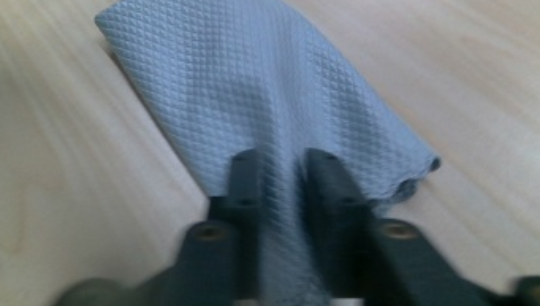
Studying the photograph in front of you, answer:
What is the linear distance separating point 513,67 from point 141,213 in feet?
0.51

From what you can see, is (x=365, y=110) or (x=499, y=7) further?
(x=499, y=7)

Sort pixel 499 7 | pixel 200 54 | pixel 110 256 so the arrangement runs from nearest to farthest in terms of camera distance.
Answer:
1. pixel 110 256
2. pixel 200 54
3. pixel 499 7

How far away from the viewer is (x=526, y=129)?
0.13m

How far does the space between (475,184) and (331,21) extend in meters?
0.09

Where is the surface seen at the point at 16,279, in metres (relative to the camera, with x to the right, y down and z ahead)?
(-0.080, 0.040, 0.103)

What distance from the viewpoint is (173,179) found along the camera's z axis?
0.12 metres

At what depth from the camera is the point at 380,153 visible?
3.96 inches

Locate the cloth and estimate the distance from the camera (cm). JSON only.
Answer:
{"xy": [257, 70], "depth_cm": 11.8}

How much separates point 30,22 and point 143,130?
0.272ft

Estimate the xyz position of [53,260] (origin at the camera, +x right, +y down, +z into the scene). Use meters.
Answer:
(-0.070, 0.035, 0.106)

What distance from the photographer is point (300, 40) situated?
13.3 centimetres

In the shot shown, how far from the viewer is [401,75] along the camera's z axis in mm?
142

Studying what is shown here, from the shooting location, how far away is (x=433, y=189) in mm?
111

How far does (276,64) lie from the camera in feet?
0.41

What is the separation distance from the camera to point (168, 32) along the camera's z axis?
131 mm

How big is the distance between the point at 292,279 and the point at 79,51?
0.423ft
